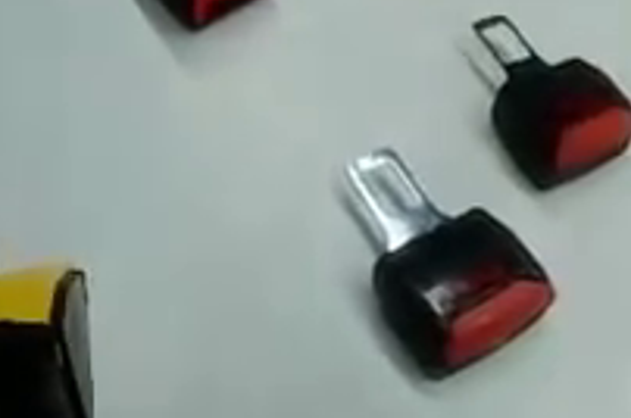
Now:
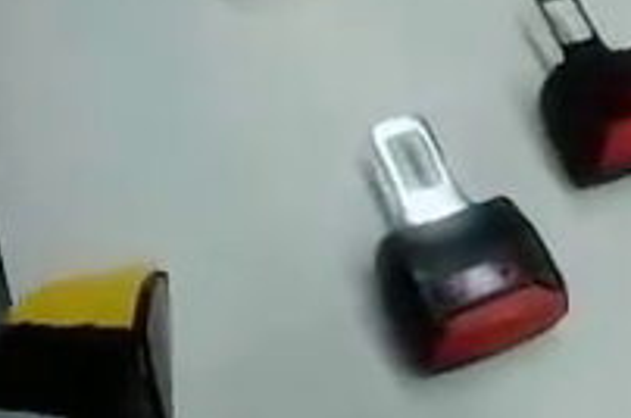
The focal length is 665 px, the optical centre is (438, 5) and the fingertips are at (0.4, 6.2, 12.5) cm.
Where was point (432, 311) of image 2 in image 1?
[435, 318]
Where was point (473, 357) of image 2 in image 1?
[475, 355]
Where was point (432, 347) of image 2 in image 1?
[440, 352]
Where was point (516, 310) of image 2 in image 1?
[507, 306]
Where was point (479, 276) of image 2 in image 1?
[468, 281]
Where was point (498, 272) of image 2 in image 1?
[485, 276]
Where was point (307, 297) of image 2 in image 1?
[315, 324]
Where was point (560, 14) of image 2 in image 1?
[498, 38]
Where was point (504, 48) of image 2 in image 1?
[451, 76]
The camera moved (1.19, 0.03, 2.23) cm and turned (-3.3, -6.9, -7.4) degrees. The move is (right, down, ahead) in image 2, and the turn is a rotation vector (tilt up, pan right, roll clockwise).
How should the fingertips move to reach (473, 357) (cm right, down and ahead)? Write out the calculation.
Same point in image 1: (475, 355)
Lens distortion: too large to triangulate
Depth by eye ≈ 18.8 cm
Right of the camera ≈ 1.1 cm
Down from the camera ≈ 11.1 cm
Offset = (right, down, depth) - fingertips = (1.1, 11.1, 18.8) - (0.4, 6.2, 12.5) = (0.7, 4.9, 6.3) cm
Would the fingertips close on that exact spot? no
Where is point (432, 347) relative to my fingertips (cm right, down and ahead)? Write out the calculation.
Same point in image 1: (440, 352)
Lens distortion: too large to triangulate
Depth by eye ≈ 18.1 cm
Right of the camera ≈ -0.2 cm
Down from the camera ≈ 10.3 cm
Offset = (right, down, depth) - fingertips = (-0.2, 10.3, 18.1) - (0.4, 6.2, 12.5) = (-0.6, 4.1, 5.6) cm
Would the fingertips close on that exact spot? no
